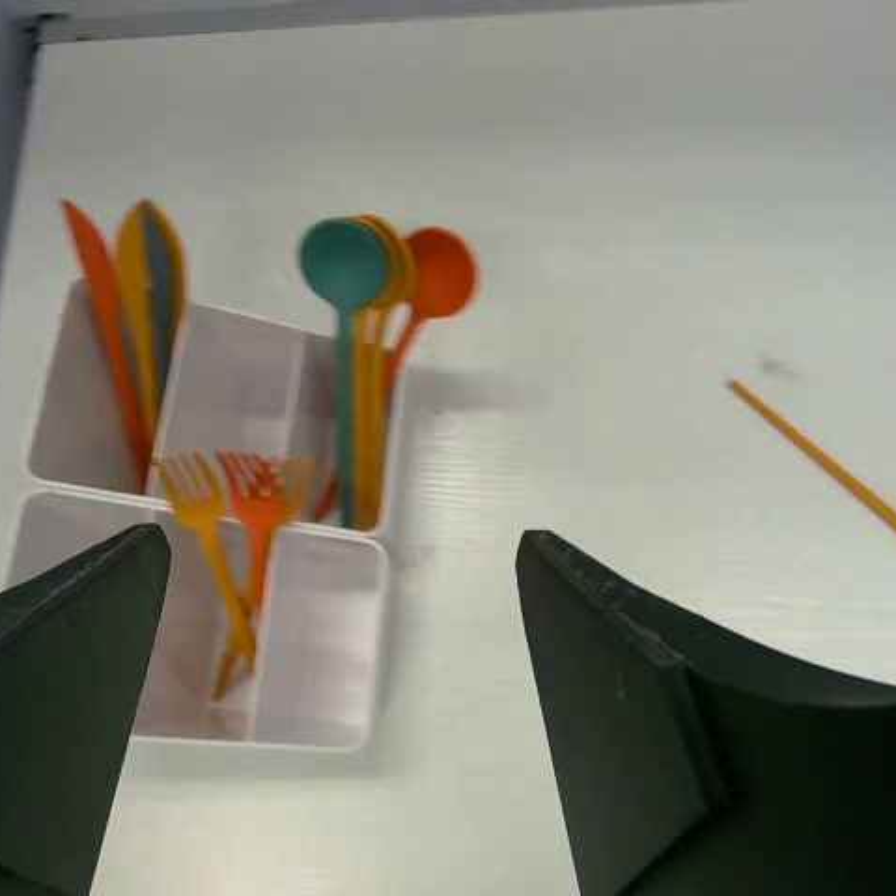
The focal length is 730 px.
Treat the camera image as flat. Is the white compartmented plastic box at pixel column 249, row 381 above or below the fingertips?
above
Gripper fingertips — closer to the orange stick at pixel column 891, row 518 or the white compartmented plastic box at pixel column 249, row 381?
the white compartmented plastic box
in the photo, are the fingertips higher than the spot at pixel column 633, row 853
yes
